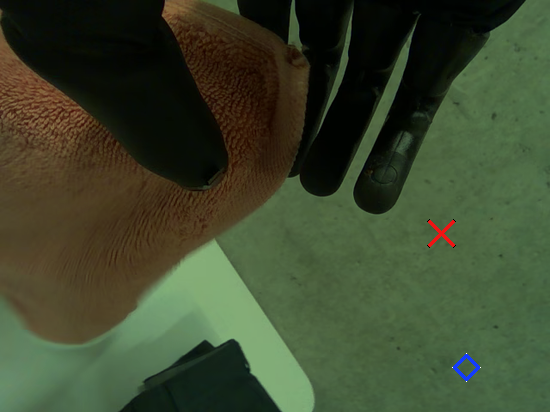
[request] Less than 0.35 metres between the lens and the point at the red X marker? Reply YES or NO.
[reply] NO
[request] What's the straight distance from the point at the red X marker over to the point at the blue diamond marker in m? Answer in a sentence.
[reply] That's roughly 0.261 metres.
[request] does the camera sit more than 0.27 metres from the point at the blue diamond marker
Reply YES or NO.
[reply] YES
